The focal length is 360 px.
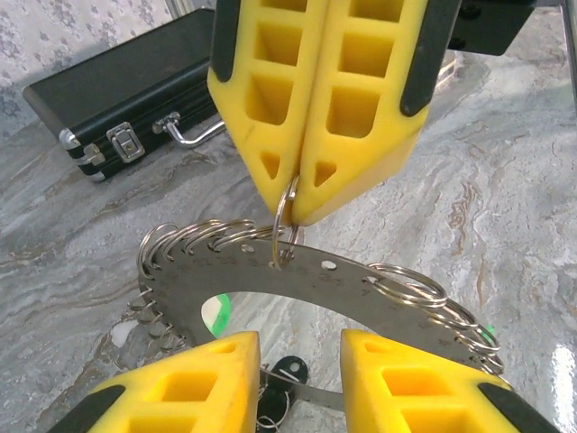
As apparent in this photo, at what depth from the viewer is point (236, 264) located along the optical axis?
4.27 inches

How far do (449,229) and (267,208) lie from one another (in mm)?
149

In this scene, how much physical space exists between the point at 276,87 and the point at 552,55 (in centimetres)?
45.7

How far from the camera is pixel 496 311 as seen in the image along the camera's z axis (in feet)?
0.701

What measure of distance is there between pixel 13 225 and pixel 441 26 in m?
0.442

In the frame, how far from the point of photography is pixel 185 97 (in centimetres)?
40.1

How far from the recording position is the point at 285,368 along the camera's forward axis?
8.44 inches

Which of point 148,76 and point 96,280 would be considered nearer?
point 96,280

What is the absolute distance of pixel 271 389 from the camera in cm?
20.5

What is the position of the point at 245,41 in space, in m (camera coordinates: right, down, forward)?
(-0.011, -0.039, 0.079)

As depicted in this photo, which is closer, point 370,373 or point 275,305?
point 370,373

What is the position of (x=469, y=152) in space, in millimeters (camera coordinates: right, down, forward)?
(157, -57, 313)

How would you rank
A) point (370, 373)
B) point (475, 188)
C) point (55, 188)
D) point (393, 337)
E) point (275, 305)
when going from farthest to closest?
1. point (55, 188)
2. point (475, 188)
3. point (275, 305)
4. point (393, 337)
5. point (370, 373)

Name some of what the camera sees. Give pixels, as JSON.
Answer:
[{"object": "keyring", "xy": [361, 293]}]

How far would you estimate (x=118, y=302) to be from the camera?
274mm

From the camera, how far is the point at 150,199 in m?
0.354

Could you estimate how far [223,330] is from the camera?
239 mm

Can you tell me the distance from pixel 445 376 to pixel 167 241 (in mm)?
85
